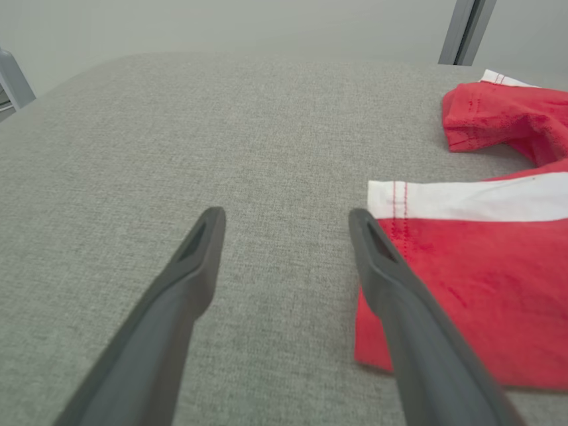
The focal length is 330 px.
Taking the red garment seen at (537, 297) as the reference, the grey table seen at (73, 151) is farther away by 125 mm.
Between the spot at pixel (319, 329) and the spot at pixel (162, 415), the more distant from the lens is the spot at pixel (319, 329).
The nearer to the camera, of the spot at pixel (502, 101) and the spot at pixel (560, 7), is the spot at pixel (502, 101).
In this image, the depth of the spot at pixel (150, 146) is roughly 234 mm.
